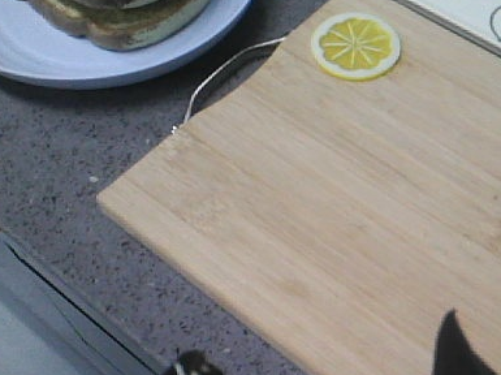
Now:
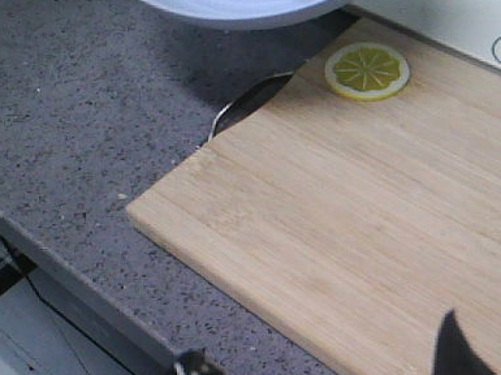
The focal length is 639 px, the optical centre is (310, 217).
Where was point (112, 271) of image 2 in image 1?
[84, 262]
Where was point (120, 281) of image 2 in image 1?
[92, 274]
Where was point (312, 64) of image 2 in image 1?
[298, 35]
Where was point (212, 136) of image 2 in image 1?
[189, 116]
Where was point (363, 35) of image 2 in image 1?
[353, 2]
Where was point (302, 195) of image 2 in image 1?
[282, 187]
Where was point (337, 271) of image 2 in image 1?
[316, 273]
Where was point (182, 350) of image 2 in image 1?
[155, 352]
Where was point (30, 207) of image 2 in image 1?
out of view
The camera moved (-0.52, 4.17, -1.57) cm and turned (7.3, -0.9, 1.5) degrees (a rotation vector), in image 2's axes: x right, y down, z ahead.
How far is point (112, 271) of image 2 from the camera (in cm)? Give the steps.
In image 1: (84, 262)
Lens distortion: small
With the camera's turn undone = (84, 262) rotated by (-7.3, 0.9, -1.5) degrees = (94, 350)
Disparity in y = 350 − 271 = 79 px
Pixels from centre = 350 − 217 = 133 px
Depth = (focal length × move down − pixels from centre × move ahead) / disparity = (639 × 4.17 − 133 × (-1.57)) / 79 = (2664.63 − (-208.81)) / 79 = 2873.44 / 79 = 36.4 cm
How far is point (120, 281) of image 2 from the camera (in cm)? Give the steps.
In image 1: (92, 274)
Lens distortion: small
With the camera's turn undone = (92, 274) rotated by (-7.3, 0.9, -1.5) degrees = (102, 363)
Disparity in y = 363 − 281 = 82 px
Pixels from centre = 363 − 217 = 146 px
Depth = (focal length × move down − pixels from centre × move ahead) / disparity = (639 × 4.17 − 146 × (-1.57)) / 82 = (2664.63 − (-229.22)) / 82 = 2893.85 / 82 = 35.3 cm
